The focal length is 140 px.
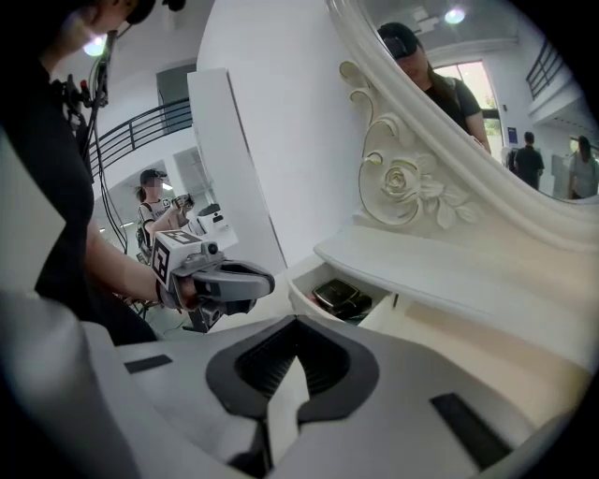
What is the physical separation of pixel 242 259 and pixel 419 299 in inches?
35.66

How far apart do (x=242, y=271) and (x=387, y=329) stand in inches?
9.31

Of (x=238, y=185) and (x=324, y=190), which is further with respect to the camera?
(x=238, y=185)

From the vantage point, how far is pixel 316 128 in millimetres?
309

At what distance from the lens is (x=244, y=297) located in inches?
6.04

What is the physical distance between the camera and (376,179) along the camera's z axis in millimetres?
219

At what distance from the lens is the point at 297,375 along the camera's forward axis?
6.30 inches

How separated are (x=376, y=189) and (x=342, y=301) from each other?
0.672 feet

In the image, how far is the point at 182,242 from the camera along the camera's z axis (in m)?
0.170

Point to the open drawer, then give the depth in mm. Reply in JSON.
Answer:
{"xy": [301, 297], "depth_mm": 186}

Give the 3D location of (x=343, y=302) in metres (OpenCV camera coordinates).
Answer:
(0.070, 0.095, 0.215)

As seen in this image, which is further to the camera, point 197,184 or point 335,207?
point 197,184

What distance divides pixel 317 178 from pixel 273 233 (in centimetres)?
59.5

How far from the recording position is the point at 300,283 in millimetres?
247

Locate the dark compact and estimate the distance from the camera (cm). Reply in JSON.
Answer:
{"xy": [337, 296], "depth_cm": 23.2}

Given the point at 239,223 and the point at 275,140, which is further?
the point at 239,223

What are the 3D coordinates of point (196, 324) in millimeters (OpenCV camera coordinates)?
(-159, 122, 170)

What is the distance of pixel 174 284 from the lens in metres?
0.147

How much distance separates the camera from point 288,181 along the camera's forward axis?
535 millimetres
